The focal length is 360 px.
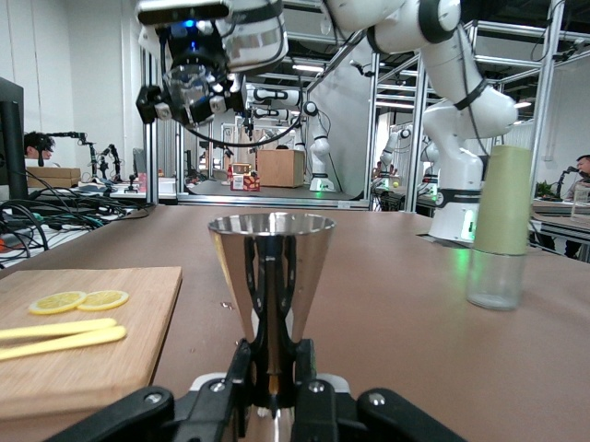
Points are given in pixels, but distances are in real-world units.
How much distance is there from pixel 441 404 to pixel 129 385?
10.04 inches

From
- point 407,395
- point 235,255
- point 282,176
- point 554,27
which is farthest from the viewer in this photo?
point 282,176

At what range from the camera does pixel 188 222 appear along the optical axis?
1171 mm

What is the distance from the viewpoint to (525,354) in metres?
0.39

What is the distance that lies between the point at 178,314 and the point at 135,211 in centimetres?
103.1

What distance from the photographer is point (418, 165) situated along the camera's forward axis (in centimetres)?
170.1

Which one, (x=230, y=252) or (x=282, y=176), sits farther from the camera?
(x=282, y=176)

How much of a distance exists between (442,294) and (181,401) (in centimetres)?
53.8

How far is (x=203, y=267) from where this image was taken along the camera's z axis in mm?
664

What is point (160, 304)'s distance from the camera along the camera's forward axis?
1.428 feet

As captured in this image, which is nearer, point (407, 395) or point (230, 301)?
point (407, 395)

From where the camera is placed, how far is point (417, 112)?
1.65m

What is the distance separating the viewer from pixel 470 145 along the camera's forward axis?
96.1 centimetres

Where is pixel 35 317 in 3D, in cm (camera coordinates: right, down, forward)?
(-28.0, 9.9, 37.8)

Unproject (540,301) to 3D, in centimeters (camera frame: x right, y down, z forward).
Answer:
(38.2, 12.1, 55.7)

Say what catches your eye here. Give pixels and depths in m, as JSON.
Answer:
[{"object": "jigger", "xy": [269, 267], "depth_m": 0.115}]

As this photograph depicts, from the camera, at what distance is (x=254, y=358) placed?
0.441 feet

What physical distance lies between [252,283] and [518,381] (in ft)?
1.12
